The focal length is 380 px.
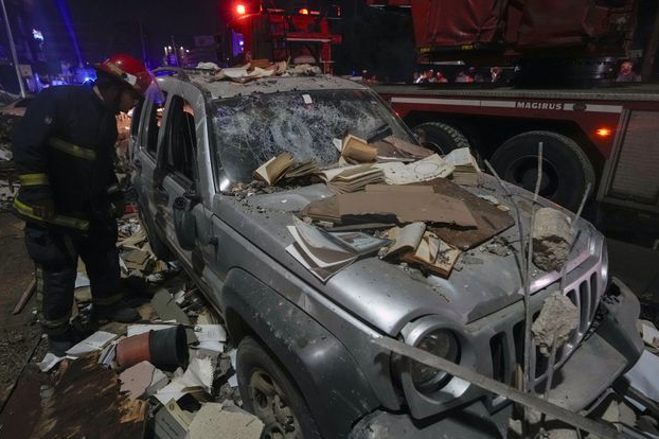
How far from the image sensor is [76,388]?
2.27 metres

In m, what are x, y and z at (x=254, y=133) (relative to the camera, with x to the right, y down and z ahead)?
(-0.53, -0.60, 2.69)

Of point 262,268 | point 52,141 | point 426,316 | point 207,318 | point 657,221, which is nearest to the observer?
point 426,316

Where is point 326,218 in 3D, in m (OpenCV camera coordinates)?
(-0.02, 0.00, 1.97)

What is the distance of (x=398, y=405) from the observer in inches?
56.2

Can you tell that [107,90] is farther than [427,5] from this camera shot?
No

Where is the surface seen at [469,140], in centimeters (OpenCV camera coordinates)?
(184, -104, 521)

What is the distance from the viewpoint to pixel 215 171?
2.45 metres

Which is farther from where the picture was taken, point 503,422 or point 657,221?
point 657,221

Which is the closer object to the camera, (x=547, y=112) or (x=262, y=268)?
(x=262, y=268)

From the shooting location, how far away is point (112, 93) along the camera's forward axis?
299cm

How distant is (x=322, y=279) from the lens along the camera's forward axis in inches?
63.2

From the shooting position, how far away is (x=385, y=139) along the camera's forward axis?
122 inches

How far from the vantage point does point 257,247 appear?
6.46 feet

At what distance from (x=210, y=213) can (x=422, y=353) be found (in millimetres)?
1593

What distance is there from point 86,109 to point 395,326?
281 centimetres

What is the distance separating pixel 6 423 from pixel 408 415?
2660 millimetres

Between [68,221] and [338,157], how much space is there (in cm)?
213

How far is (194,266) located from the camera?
2822mm

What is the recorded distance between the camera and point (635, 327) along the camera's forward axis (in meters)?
2.09

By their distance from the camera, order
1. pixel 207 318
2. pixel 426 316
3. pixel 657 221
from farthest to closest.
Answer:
1. pixel 657 221
2. pixel 207 318
3. pixel 426 316

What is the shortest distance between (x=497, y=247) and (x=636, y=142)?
9.99 feet

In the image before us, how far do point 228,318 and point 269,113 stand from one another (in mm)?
1499
